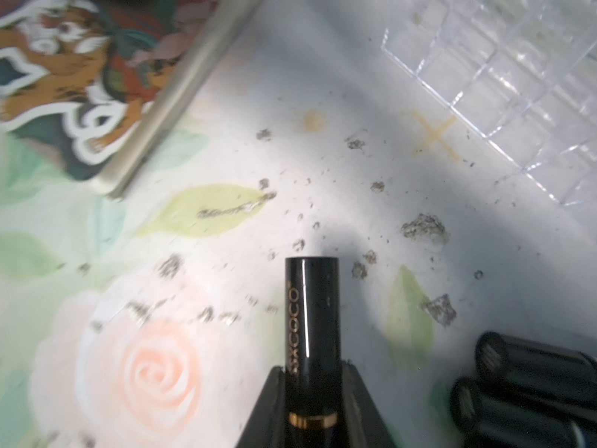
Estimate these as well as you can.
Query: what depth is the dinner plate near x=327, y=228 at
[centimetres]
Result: This photo doesn't show any dinner plate.
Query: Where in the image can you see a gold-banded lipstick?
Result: x=311, y=329
